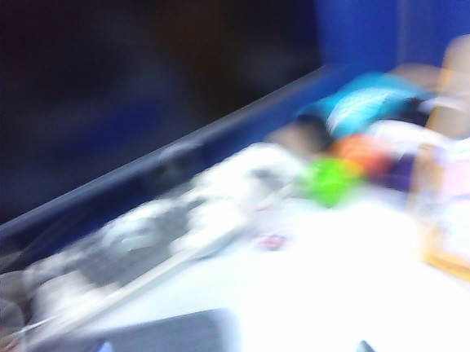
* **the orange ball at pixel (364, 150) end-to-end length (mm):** 102
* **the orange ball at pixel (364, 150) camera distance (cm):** 63
